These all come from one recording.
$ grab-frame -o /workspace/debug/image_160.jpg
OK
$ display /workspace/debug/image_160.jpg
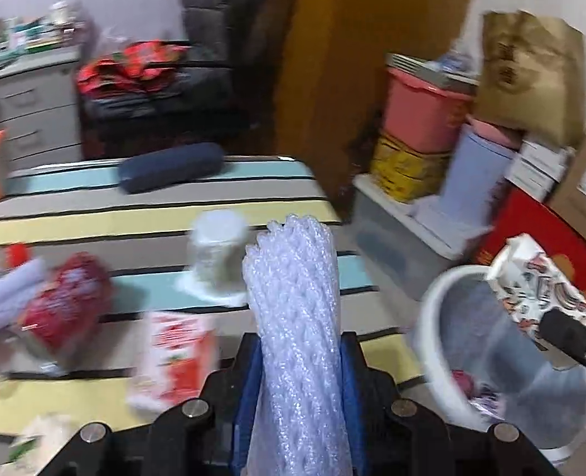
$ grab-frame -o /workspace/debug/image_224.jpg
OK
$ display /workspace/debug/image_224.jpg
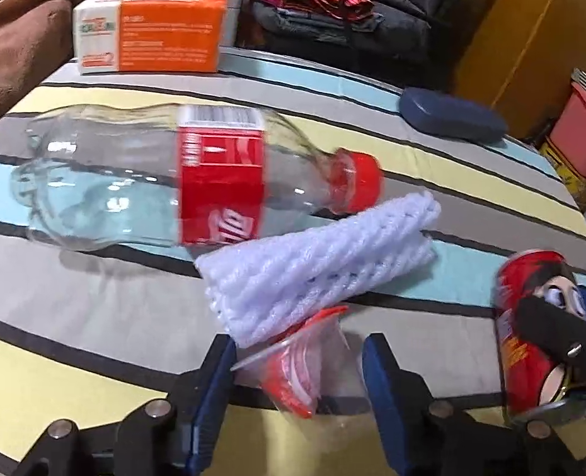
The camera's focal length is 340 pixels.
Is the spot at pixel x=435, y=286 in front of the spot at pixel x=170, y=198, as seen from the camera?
No.
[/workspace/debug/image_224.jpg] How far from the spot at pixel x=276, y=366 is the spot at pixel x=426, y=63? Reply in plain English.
Just about 89.1cm.
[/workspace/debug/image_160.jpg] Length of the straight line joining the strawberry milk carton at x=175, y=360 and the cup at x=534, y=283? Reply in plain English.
Close to 21.3cm.
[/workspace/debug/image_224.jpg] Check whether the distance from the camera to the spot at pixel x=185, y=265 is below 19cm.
Yes.
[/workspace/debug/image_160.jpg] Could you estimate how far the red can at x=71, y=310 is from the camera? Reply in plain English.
That's 19.2cm.
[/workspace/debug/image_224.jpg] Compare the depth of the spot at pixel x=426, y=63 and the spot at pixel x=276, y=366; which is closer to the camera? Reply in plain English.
The spot at pixel x=276, y=366.
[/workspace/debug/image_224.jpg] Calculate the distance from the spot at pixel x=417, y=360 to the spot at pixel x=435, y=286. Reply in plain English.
Around 4.8cm, point to point.
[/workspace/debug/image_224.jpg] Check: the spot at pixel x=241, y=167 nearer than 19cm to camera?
Yes.
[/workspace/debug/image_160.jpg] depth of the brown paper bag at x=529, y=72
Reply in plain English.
It's 57.1cm away.
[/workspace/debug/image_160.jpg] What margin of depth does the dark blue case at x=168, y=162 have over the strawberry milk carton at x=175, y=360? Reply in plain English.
20.1cm.
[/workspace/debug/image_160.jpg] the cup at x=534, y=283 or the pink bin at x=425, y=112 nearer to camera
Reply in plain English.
The closer one is the cup.
